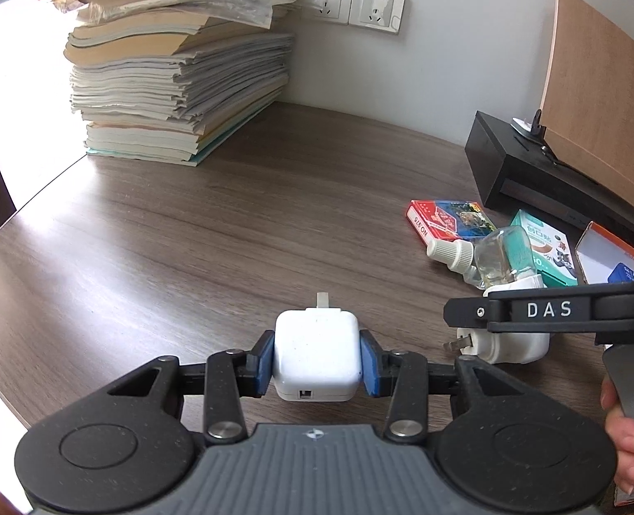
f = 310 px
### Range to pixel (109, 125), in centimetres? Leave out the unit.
30.9

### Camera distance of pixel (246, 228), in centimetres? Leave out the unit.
25.7

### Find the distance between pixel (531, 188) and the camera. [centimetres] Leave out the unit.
35.0

